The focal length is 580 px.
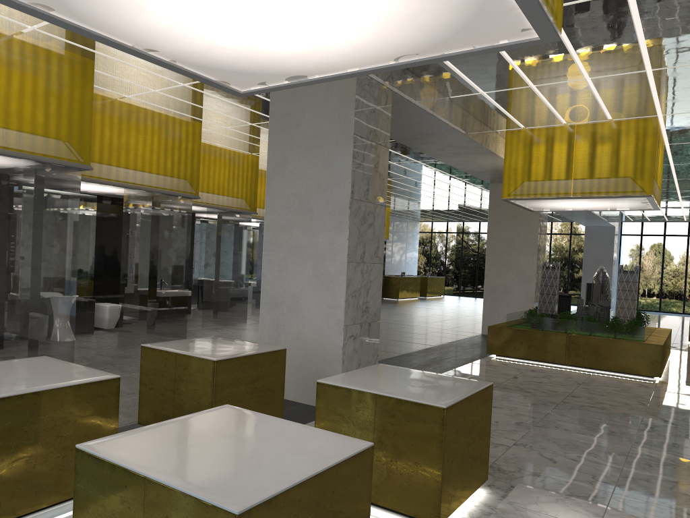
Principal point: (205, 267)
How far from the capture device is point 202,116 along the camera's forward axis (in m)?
14.7

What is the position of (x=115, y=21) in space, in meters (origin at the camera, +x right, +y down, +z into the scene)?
(-0.69, -1.91, 4.46)

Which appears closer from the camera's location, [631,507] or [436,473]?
[436,473]

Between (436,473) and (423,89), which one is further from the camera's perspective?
(423,89)

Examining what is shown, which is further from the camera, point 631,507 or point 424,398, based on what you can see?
point 631,507

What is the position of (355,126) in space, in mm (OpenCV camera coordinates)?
(2357, -2208, 8993)

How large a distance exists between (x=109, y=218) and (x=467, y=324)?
15569mm

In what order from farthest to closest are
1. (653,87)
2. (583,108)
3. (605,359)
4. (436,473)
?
(605,359) > (583,108) > (653,87) > (436,473)

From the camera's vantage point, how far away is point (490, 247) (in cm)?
2040

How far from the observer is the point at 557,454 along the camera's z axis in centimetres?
746

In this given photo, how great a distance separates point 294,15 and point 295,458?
3.08m

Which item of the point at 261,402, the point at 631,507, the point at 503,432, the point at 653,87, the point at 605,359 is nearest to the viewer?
the point at 631,507

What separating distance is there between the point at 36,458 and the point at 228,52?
3.90 meters

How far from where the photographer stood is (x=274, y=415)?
7749mm

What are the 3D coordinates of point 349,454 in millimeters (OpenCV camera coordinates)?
(914, 1187, 3665)

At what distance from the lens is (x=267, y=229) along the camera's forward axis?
10.00 m

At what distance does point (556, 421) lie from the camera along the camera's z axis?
358 inches

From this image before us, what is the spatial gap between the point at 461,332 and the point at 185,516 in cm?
2021

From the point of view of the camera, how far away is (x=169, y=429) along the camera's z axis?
3985 mm

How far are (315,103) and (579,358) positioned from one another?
9.84 meters

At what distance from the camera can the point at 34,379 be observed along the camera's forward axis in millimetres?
5292

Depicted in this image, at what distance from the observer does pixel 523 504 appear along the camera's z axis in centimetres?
583

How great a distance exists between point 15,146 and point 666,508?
9.85 metres
